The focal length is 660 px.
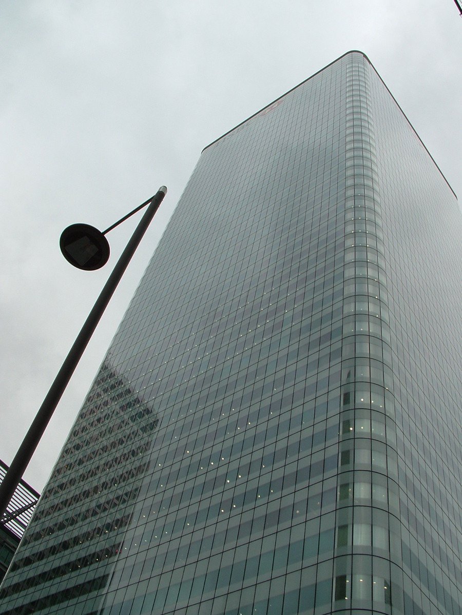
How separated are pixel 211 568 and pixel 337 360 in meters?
25.3

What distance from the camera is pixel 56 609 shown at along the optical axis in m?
78.7

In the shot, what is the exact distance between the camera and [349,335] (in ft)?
242

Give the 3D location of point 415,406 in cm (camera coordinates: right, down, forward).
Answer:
(2079, 1116, 7481)

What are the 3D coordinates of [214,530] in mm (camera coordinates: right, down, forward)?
(-1704, 22779, 67625)

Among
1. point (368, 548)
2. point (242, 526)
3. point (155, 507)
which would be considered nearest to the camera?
point (368, 548)

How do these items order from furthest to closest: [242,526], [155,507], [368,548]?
[155,507], [242,526], [368,548]

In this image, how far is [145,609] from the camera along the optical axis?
66625mm

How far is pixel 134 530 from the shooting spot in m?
78.3

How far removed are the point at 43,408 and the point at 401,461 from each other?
58609 mm

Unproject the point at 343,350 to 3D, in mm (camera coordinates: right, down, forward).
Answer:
(12313, 4762, 72688)

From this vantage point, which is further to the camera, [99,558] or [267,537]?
[99,558]

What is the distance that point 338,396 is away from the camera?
6819 cm

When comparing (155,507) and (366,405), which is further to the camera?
(155,507)

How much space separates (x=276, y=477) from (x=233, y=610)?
44.5 ft

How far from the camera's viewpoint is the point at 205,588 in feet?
205

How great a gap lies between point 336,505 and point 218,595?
548 inches

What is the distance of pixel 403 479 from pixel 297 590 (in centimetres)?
1468

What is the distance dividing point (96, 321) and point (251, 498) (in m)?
59.9

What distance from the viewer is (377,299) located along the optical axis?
7844cm

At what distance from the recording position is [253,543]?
6200 centimetres

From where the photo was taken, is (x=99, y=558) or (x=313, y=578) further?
(x=99, y=558)

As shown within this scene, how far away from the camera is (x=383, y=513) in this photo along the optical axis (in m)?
55.7
